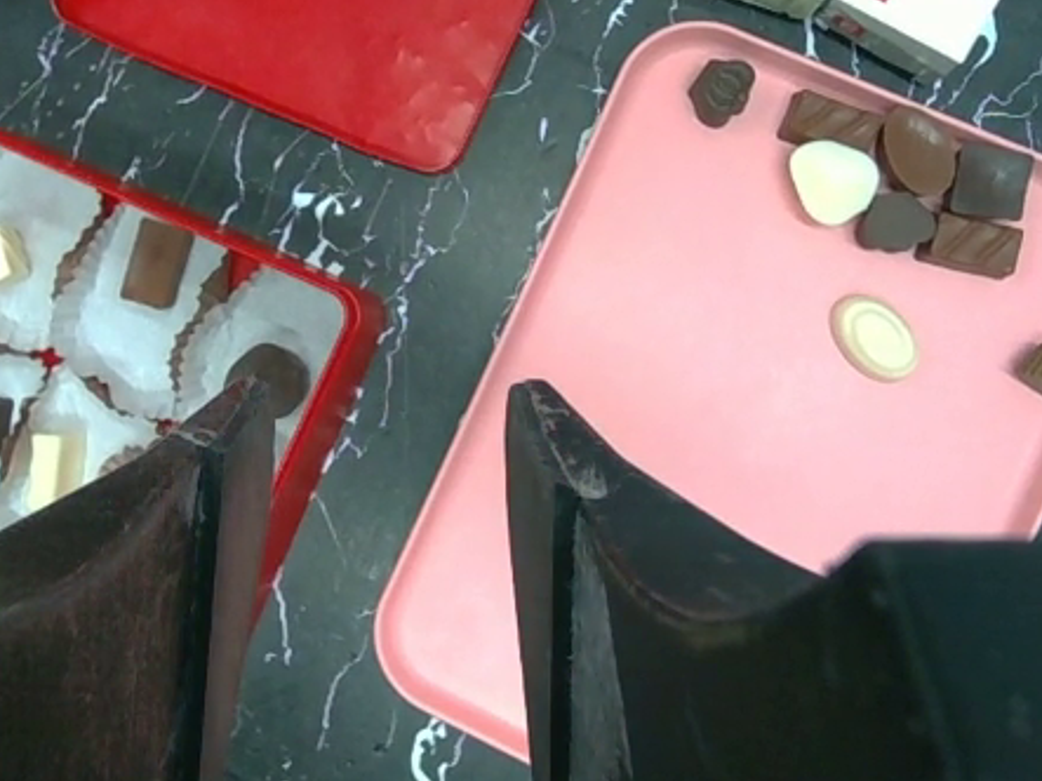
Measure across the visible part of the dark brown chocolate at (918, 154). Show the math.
Physical span ≈ 3.2 cm
Endpoints: (918, 111), (918, 194)
Span in pixels = 194 - 111 = 83 px
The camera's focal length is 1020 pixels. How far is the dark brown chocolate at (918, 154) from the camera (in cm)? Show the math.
Depth = focal length * physical span / span in pixels = 1020 * 3.2 / 83 = 39.3 cm
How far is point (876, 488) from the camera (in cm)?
40.9
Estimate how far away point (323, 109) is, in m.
0.445
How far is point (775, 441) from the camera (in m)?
0.415
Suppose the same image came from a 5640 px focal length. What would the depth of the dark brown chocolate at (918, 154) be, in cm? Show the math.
Depth = focal length * physical span / span in pixels = 5640 * 3.2 / 83 = 217.4 cm
